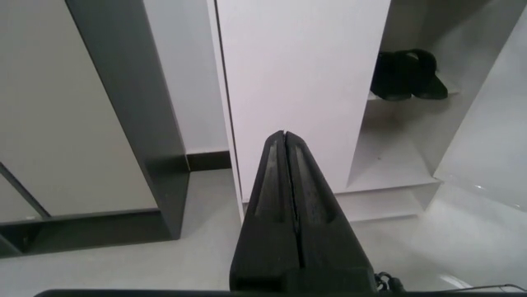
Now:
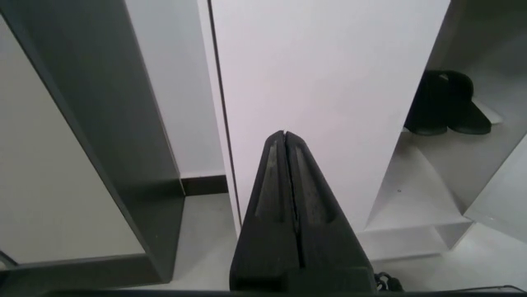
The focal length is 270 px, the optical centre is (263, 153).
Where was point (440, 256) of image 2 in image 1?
[416, 218]
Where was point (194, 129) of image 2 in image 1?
[198, 107]
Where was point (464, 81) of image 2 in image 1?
[428, 57]
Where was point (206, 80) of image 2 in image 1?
[208, 63]
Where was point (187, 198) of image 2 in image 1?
[192, 173]
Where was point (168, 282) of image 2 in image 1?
[177, 239]
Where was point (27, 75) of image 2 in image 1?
[75, 44]
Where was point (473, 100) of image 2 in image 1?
[436, 73]
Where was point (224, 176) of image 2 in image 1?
[227, 153]
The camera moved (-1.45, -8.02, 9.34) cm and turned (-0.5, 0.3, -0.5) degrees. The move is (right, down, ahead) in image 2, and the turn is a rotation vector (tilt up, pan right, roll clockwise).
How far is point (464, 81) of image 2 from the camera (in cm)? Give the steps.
Same point in image 1: (428, 57)
Lens distortion: small
Corrected for the turn = (428, 57) rotated by (0.5, -0.3, 0.5) degrees = (427, 56)
Shift in x = 427 - 464 = -37 px
Pixels from centre = 427 - 263 = 164 px
Depth = (focal length * move right - pixels from centre * move ahead) / shift = (270 * (-1.45) - 164 * 9.34) / (-37) = (-391.5 - 1531.76) / (-37) = -1923.26 / (-37) = 52.0 cm
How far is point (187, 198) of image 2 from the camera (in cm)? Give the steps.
Same point in image 1: (192, 173)
Lens distortion: small
Corrected for the turn = (192, 173) rotated by (0.5, -0.3, 0.5) degrees = (190, 170)
Shift in y = 170 - 198 = -28 px
Pixels from centre = 170 - 153 = 17 px
Depth = (focal length * move down - pixels from centre * move ahead) / shift = (270 * (-8.02) - 17 * 9.34) / (-28) = (-2165.4 - 158.78) / (-28) = -2324.18 / (-28) = 83.0 cm
